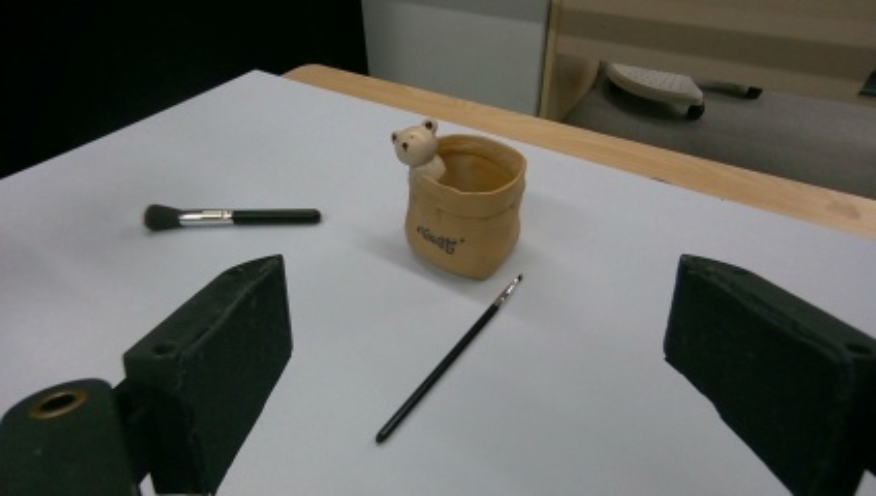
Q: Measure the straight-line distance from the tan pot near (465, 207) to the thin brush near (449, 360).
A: About 9.3 cm.
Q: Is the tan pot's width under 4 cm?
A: No.
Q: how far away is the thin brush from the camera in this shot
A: About 27.0 cm.
